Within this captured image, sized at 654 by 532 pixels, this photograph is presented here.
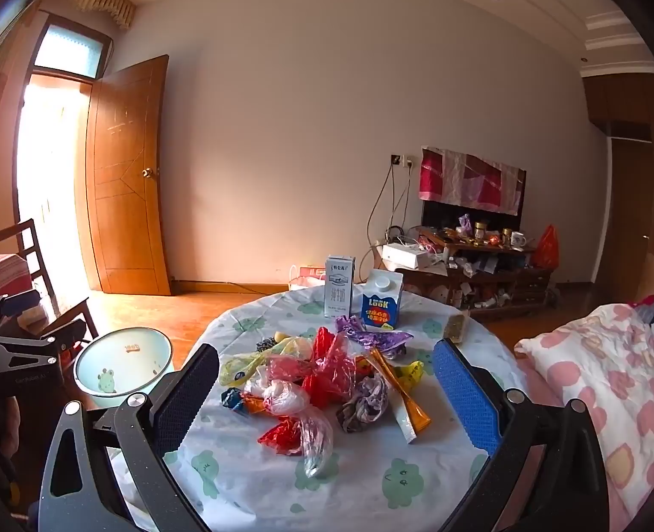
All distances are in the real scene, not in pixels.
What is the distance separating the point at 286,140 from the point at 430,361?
1.665 metres

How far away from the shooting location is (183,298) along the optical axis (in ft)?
5.969

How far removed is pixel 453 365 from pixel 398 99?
1.976 meters

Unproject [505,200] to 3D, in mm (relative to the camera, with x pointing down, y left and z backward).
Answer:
(-510, -1377, -1655)

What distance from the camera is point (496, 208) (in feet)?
5.490

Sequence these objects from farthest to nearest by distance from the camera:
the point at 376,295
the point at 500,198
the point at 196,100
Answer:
the point at 500,198
the point at 196,100
the point at 376,295

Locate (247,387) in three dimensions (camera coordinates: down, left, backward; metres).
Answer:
(0.153, 0.101, -0.298)

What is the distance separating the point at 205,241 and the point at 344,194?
1.084 metres

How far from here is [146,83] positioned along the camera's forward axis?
4.083 ft

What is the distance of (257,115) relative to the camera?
157.0cm

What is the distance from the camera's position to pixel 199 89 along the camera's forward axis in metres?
1.442

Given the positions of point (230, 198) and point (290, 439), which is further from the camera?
point (230, 198)

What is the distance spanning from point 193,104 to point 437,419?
84.48 inches

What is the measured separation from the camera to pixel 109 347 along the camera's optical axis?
0.411 meters

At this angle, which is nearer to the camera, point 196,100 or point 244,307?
point 244,307

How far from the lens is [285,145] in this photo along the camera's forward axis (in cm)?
165.8

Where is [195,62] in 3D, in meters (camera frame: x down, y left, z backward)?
(-1.537, 0.975, -1.349)

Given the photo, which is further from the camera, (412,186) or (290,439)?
(412,186)

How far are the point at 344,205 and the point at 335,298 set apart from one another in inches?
53.99

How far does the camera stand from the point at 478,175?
1.589m

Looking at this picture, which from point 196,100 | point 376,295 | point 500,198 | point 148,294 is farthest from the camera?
point 148,294

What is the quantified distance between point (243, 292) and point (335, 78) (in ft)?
5.683

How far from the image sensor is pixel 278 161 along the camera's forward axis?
5.544ft
